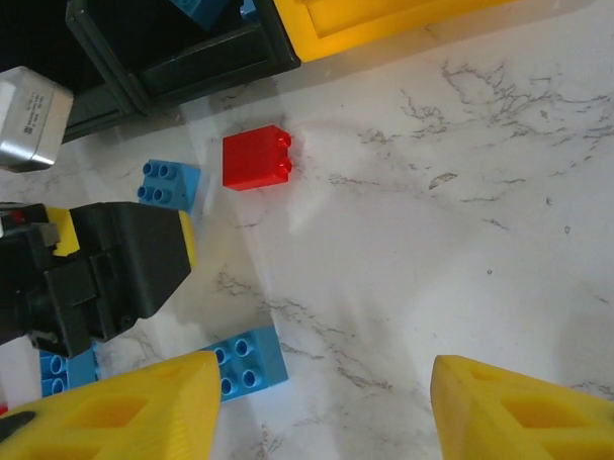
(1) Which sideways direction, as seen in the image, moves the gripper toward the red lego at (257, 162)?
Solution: Left.
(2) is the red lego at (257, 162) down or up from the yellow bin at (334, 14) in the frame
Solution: Down.
